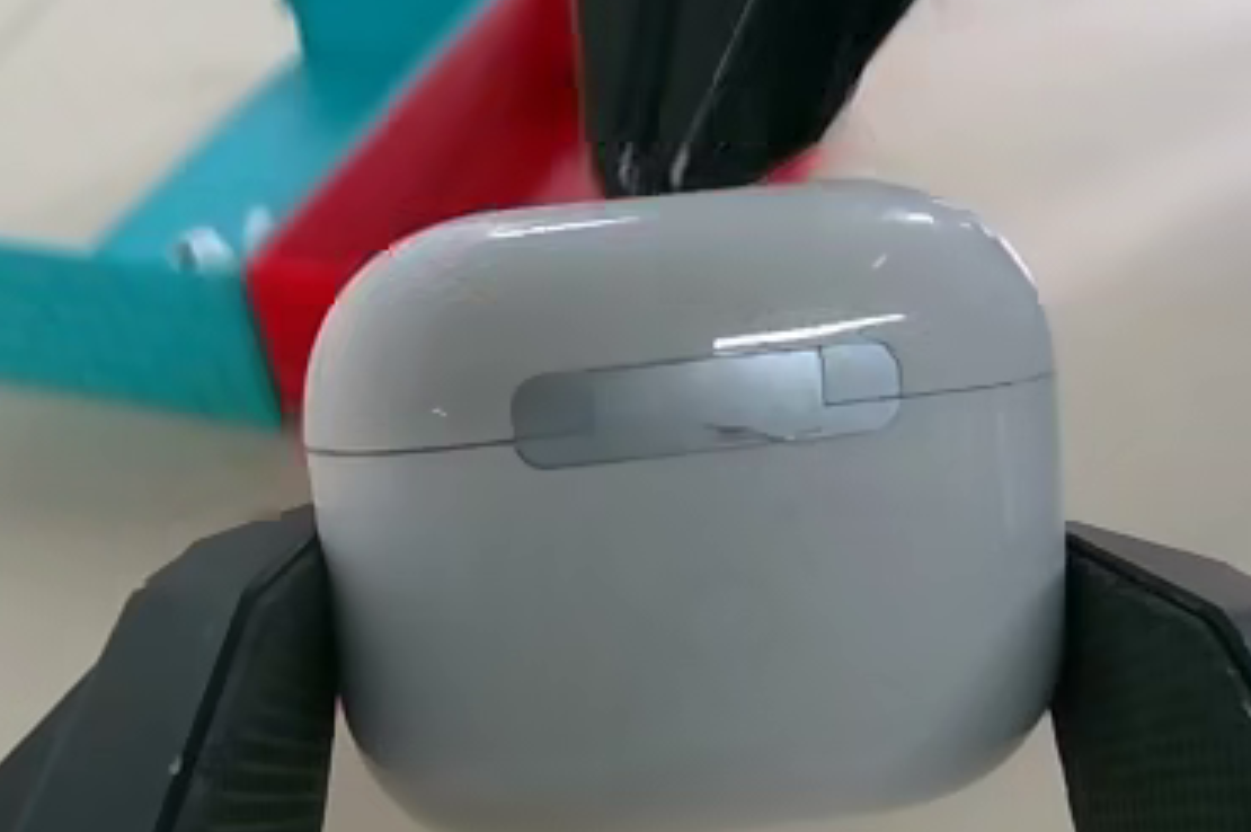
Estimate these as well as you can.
Question: open gripper how much for the case?
Answer: About 5.1 cm.

